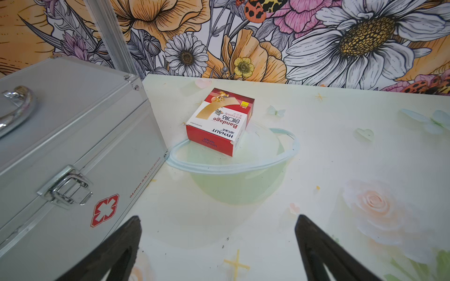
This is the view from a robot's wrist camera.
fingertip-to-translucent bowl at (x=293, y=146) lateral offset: Right 15.4 centimetres
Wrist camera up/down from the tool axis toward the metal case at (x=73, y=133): Up
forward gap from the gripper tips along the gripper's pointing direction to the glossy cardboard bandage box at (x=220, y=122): 22.8 centimetres
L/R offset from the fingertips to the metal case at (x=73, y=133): Left 13.8 centimetres
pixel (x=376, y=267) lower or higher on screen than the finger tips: Lower
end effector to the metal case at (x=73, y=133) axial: 7.1 centimetres
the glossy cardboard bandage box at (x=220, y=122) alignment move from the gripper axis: Right 0.1 centimetres, then down 3.0 centimetres
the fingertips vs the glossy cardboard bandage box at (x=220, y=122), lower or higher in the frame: Lower
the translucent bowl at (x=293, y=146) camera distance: 33.2 centimetres
